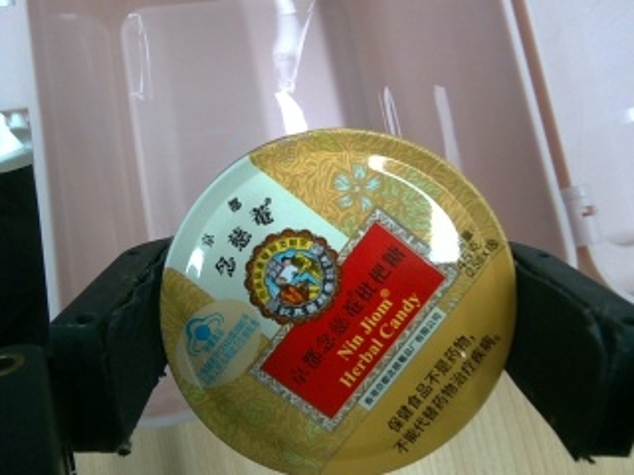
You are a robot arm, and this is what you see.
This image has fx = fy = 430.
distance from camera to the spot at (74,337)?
Maybe 6.1 centimeters.
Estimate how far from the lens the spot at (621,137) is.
The spot at (621,137) sits about 20.2 centimeters away.
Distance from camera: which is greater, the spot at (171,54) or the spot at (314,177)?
the spot at (171,54)
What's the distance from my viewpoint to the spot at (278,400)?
About 8.1 centimeters.
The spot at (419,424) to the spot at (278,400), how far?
Roughly 2.7 centimeters in a straight line.
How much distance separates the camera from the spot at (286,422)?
The spot at (286,422) sits about 8.1 centimeters away.
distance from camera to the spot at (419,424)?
Approximately 8.3 centimeters.
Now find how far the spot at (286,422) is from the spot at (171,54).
About 24.0 centimeters apart.
